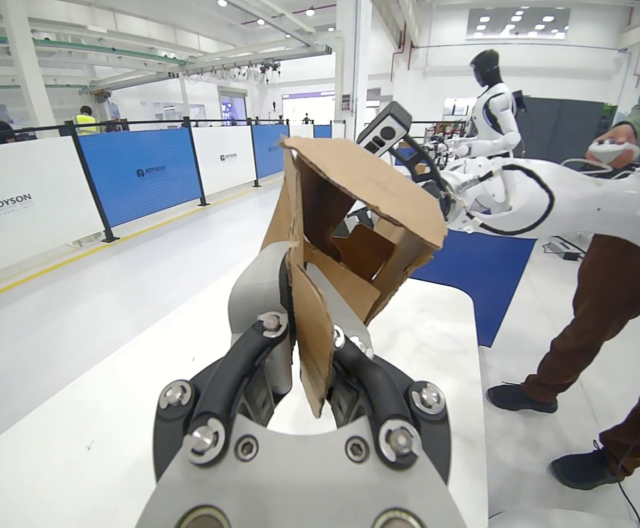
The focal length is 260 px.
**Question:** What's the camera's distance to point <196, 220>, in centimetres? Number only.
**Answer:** 303.5

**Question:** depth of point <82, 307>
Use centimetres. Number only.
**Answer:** 155.9

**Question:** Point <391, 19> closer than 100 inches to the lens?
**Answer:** no

